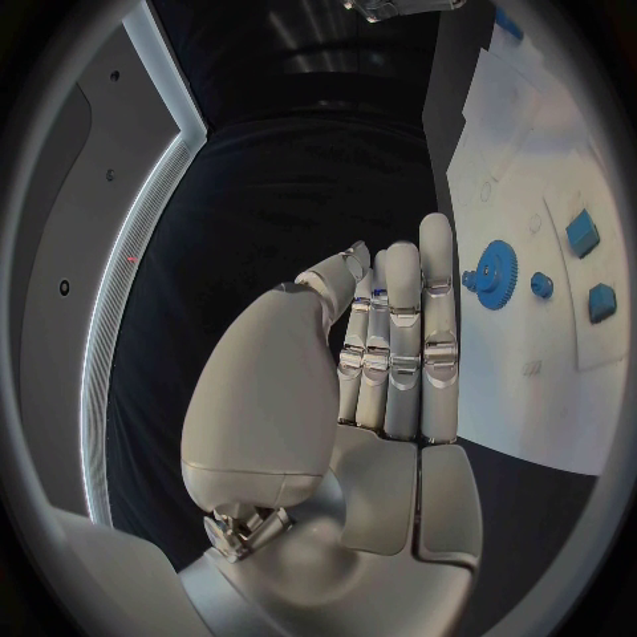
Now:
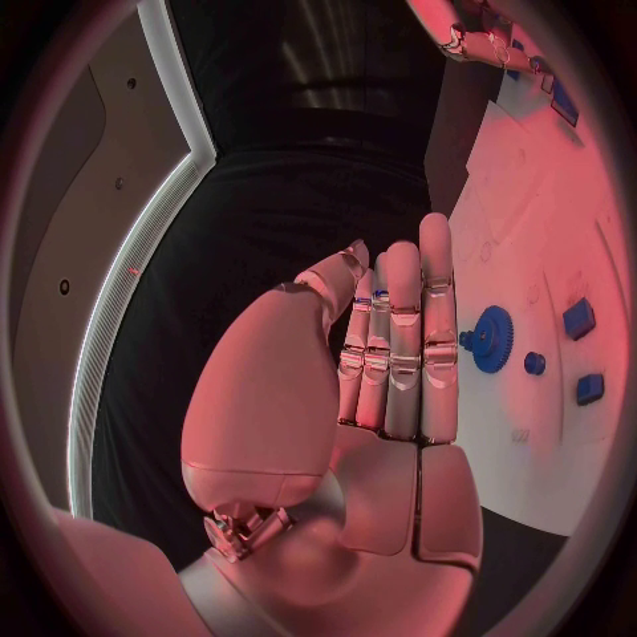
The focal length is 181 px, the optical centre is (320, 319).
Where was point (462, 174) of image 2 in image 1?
[459, 123]
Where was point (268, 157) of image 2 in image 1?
[261, 127]
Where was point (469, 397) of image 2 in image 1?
[475, 338]
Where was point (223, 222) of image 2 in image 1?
[219, 196]
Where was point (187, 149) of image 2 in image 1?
[177, 130]
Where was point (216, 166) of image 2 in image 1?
[208, 143]
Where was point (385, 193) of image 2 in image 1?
[383, 153]
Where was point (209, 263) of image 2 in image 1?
[207, 238]
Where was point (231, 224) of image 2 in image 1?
[227, 198]
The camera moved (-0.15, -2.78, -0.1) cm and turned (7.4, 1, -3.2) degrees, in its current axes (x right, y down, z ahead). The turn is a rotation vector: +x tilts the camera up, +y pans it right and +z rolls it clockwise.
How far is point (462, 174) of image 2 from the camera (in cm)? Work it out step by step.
Same point in image 1: (459, 123)
Lens distortion: too large to triangulate
Depth ≈ 24.1 cm
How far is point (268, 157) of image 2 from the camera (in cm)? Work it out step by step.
Same point in image 1: (261, 127)
Lens distortion: too large to triangulate
Depth ≈ 110.7 cm
